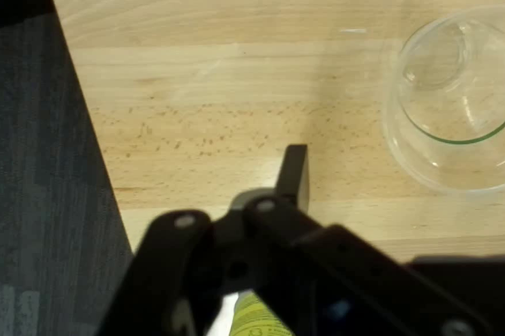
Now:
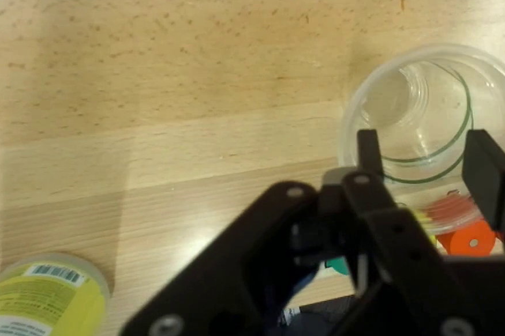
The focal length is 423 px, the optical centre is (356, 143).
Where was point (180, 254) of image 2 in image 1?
hidden
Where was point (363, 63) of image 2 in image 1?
out of view
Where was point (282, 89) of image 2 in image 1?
[476, 181]
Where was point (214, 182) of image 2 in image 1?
[405, 243]
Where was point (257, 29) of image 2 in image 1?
[467, 135]
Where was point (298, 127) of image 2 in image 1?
[481, 210]
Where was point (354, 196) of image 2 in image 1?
on the gripper
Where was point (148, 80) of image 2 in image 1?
[374, 167]
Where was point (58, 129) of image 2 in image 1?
hidden
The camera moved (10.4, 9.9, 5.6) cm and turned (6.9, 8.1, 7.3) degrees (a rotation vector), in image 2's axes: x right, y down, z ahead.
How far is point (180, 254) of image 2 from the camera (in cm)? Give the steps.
In image 1: hidden, so can't triangulate
Estimated depth ≈ 30.8 cm
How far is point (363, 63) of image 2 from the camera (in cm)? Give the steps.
In image 1: out of view, so can't triangulate
Estimated depth ≈ 29.5 cm
